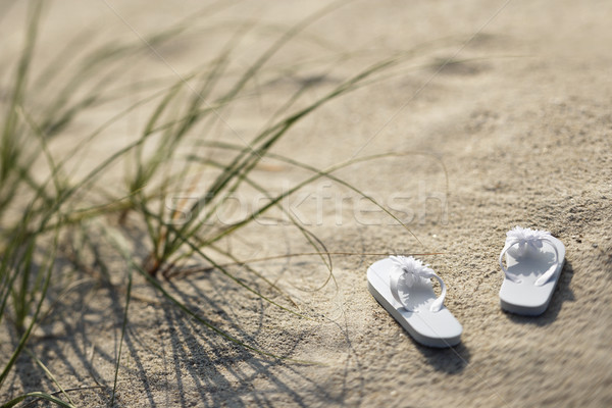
**Would the flip flop strap @ (540, 278) go between two walls 0.8 ft apart? (yes/no)**
yes

**How far back from the lens is the flip flop strap @ (540, 278)? (in feet) Round it. Leave out the unit.**
5

